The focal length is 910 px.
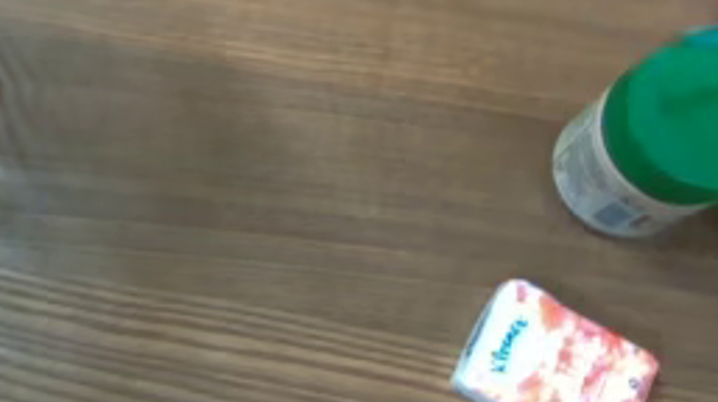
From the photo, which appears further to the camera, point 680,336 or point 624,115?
point 680,336

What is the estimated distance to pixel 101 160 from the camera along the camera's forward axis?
1.416 feet

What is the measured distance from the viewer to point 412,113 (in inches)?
18.38

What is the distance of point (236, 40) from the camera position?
1.517 feet

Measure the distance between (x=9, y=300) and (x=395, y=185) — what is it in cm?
19.3

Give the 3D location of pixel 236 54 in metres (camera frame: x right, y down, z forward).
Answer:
(-0.064, -0.075, 0.460)

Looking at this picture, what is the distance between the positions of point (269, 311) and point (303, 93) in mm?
112

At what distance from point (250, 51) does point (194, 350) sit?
0.507 feet

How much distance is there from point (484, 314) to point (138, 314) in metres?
0.158

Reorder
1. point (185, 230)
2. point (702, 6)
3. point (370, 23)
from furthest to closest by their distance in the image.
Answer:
point (702, 6)
point (370, 23)
point (185, 230)

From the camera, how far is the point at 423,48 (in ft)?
1.570

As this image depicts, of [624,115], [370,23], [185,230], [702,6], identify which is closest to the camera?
[624,115]

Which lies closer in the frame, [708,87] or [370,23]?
[708,87]

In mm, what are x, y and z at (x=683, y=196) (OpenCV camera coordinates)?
(133, -2, 399)

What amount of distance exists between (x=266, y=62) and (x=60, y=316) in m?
0.164

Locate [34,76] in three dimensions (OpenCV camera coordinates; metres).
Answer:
(-0.163, -0.062, 0.437)

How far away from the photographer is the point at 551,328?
419 mm

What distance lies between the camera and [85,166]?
16.90 inches

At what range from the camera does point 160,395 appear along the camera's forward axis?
40.6 cm

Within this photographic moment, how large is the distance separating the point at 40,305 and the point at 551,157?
0.261 meters

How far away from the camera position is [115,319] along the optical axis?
1.349 ft

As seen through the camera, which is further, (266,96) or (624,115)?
(266,96)

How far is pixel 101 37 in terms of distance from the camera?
45.0 centimetres
